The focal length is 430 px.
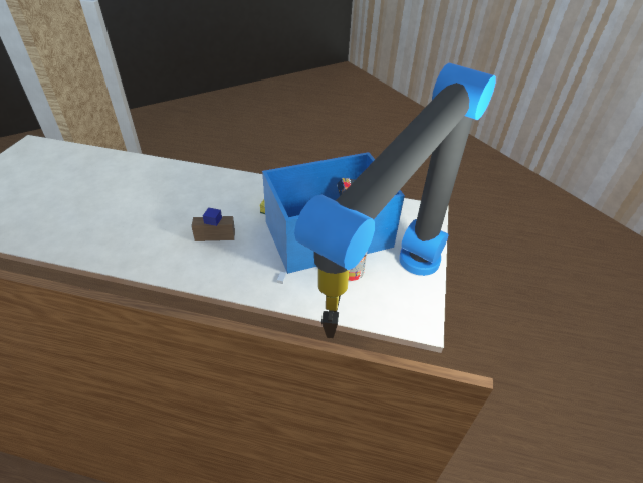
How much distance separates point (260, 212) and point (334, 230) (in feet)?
2.872

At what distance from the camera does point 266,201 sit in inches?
57.20

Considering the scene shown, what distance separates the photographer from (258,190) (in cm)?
169.2

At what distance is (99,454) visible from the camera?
1.532 m

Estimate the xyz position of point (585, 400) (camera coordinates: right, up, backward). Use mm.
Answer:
(1286, -777, -2121)

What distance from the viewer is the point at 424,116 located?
927 millimetres

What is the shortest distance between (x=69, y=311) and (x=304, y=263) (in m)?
0.679

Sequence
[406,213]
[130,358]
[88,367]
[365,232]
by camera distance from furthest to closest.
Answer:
1. [406,213]
2. [88,367]
3. [130,358]
4. [365,232]

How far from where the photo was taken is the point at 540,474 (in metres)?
1.868

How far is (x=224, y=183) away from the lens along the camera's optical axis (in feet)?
5.636

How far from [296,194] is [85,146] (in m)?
1.034

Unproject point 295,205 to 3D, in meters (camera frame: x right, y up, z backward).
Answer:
(-0.091, 0.126, -1.539)

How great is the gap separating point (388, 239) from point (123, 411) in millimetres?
935

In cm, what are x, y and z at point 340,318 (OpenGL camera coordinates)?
(5.4, -22.3, -126.2)

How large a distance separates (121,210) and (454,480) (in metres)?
1.728

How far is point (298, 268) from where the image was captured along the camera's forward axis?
1384 mm

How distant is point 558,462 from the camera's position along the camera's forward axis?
6.257ft

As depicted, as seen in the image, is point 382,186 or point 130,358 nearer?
point 382,186

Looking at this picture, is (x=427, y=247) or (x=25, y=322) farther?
(x=427, y=247)

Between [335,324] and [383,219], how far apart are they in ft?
1.854

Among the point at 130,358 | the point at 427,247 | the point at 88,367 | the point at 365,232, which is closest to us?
the point at 365,232

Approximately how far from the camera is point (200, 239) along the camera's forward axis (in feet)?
4.818
